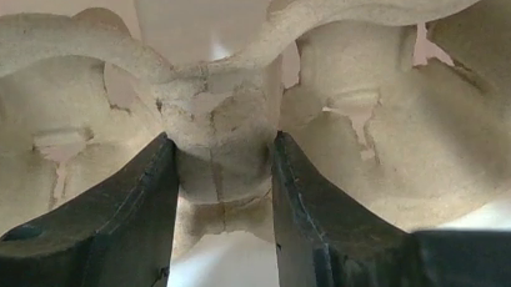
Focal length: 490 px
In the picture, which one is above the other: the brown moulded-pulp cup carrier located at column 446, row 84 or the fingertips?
In the picture, the brown moulded-pulp cup carrier located at column 446, row 84 is above the fingertips.

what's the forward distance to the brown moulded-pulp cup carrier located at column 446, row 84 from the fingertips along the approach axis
0.014 m along the approach axis.

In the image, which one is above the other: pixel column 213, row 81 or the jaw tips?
Pixel column 213, row 81 appears above the jaw tips in the image.

